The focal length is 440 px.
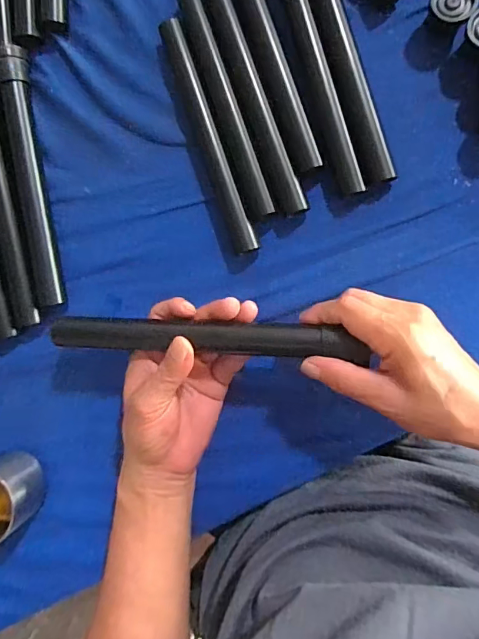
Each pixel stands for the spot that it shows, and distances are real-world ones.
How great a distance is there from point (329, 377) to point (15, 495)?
0.284m

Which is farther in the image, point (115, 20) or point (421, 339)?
point (115, 20)

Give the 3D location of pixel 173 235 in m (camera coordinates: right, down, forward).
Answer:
(-0.062, -0.081, 0.404)

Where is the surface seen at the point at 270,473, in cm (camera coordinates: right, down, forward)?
(2.9, 13.2, 42.1)

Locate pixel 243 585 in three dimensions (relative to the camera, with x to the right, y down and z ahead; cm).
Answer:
(0.4, 19.1, 36.5)

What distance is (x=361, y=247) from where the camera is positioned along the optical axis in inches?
14.49

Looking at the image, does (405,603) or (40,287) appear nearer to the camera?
(405,603)

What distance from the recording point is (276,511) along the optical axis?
1.338 ft

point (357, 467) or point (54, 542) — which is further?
point (54, 542)

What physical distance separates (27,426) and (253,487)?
221 millimetres

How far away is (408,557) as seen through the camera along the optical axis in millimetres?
314

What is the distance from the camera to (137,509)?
0.376 meters

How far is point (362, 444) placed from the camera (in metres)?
0.408

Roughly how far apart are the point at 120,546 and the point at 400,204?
0.353 m

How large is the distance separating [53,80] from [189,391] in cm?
31.9

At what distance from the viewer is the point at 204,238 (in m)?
0.396

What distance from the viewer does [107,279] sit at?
0.417m

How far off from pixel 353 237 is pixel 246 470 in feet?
0.753

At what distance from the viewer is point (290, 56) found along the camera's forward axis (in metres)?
0.342

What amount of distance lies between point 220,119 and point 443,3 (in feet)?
0.664

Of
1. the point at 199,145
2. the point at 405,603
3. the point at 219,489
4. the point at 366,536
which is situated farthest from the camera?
the point at 219,489

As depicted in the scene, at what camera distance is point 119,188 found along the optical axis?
407mm

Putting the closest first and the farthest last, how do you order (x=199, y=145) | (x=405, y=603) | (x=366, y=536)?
(x=405, y=603) → (x=366, y=536) → (x=199, y=145)
